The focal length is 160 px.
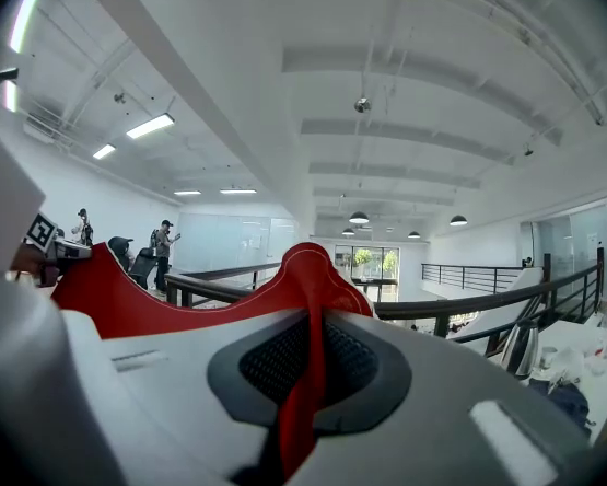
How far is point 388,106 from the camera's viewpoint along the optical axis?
2.11 meters

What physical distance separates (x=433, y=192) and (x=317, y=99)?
476.7cm

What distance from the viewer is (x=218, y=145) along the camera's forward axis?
12.192 ft

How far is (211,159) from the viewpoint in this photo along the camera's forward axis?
4.40 metres

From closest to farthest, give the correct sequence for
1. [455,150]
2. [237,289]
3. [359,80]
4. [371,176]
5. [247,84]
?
1. [237,289]
2. [247,84]
3. [359,80]
4. [455,150]
5. [371,176]

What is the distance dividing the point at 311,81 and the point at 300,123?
102.4 cm

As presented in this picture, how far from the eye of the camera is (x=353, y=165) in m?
4.24

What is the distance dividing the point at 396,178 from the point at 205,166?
6.10m

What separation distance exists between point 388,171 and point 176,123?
18.219 ft

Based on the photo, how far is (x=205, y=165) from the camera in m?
4.79

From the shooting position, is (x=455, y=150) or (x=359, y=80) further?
(x=455, y=150)

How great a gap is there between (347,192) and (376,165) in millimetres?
1563

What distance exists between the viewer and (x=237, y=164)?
473.9 cm

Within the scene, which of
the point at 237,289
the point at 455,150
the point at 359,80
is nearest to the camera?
the point at 237,289

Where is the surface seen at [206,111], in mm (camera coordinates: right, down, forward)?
(-752, -967, 935)

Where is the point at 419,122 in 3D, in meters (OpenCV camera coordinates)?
(2.206, -2.289, 2.266)

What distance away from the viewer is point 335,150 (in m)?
3.64

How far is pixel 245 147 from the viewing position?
1452 mm

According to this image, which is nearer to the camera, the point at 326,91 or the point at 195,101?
the point at 195,101

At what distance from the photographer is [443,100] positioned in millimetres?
1604

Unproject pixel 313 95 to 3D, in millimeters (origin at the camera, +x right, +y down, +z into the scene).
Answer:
(131, -2456, 2176)

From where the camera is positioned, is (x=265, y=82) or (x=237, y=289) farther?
(x=265, y=82)

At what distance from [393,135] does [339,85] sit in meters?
1.49
